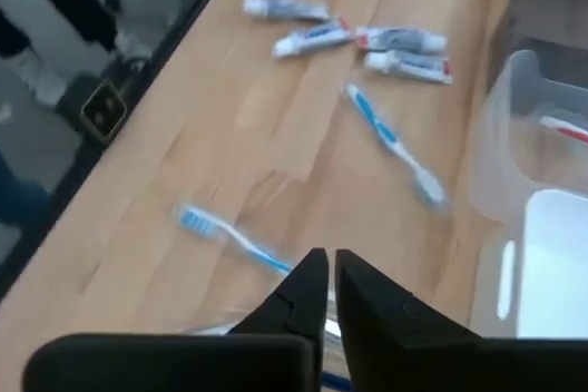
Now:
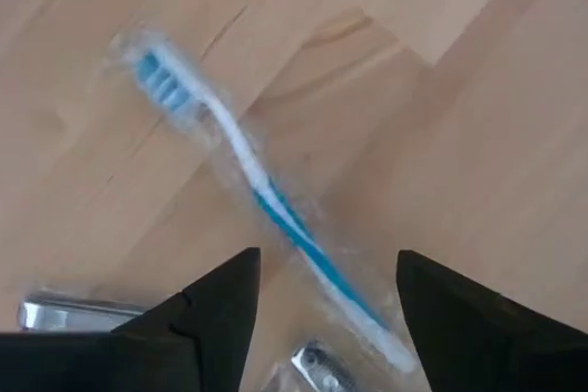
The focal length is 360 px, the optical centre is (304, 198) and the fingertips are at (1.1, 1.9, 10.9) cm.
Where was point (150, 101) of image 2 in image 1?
[193, 231]
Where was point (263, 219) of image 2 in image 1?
[258, 262]
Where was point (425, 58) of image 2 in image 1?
[302, 179]
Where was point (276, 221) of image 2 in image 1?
[266, 260]
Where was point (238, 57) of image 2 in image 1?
[226, 201]
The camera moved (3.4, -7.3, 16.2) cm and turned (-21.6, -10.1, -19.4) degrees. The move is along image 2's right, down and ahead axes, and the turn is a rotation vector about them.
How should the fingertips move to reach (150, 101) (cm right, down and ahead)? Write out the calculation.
In image 1: (193, 231)
Lens distortion: small
With the camera's turn undone = (193, 231) rotated by (21.6, 10.1, 19.4) degrees = (274, 66)
Disparity in x = 274 − 150 = 124 px
Pixels from centre = 274 − 304 = -30 px
Depth = (focal length × move right − pixels from centre × move ahead) ÷ disparity = (360 × 3.4 − (-30) × 16.2) ÷ 124 = (1224 − (-486)) ÷ 124 = 1710 ÷ 124 = 13.8 cm
Right of the camera = (x − centre x) × depth ÷ focal length = (150 − 304) × 13.8 ÷ 360 = -5.9 cm
Down from the camera = (y − centre y) × depth ÷ focal length = (101 − 198) × 13.8 ÷ 360 = -3.7 cm
From the fingertips = (right, down, depth) − fingertips = (-5.9, -3.7, 13.8) − (1.1, 1.9, 10.9) = (-7.0, -5.6, 2.9) cm
Between the fingers? no
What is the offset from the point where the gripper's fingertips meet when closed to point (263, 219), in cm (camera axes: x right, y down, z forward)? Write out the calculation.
In image 1: (258, 262)
Lens distortion: small
With the camera's turn undone = (258, 262) rotated by (21.6, 10.1, 19.4) degrees = (326, 119)
Disparity in y = 119 − 219 = -100 px
Pixels from centre = 119 − 198 = -79 px
Depth = (focal length × move down − pixels from centre × move ahead) ÷ disparity = (360 × (-7.3) − (-79) × 16.2) ÷ (-100) = (-2628 − (-1279.8)) ÷ (-100) = -1348.2 ÷ (-100) = 13.5 cm
Right of the camera = (x − centre x) × depth ÷ focal length = (263 − 304) × 13.5 ÷ 360 = -1.5 cm
Down from the camera = (y − centre y) × depth ÷ focal length = (219 − 198) × 13.5 ÷ 360 = 0.8 cm
From the fingertips = (right, down, depth) − fingertips = (-1.5, 0.8, 13.5) − (1.1, 1.9, 10.9) = (-2.6, -1.1, 2.6) cm
Between the fingers? no
